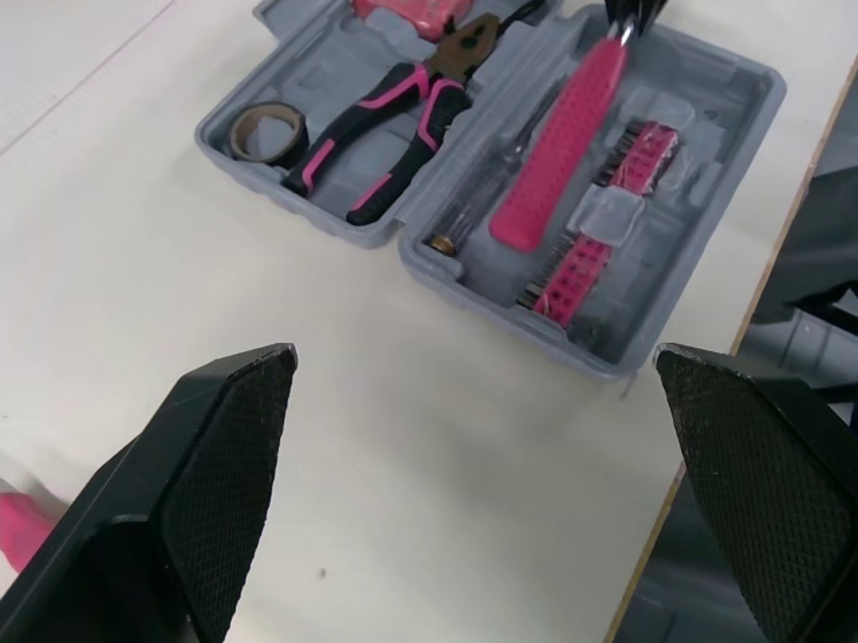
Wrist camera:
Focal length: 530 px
Q: If the robot grabbed at the view's centre and missed the tape roll, which way should the next attempt move, left or right?
A: left
Q: Of the tape roll and the pink dimpled-handle driver, how many sit further left in the photo than the pink dimpled-handle driver: one or none?
A: one
Q: If a loop walks image rows from top to bottom, which of the tape roll or the pink dimpled-handle driver does it hit last?
A: the pink dimpled-handle driver
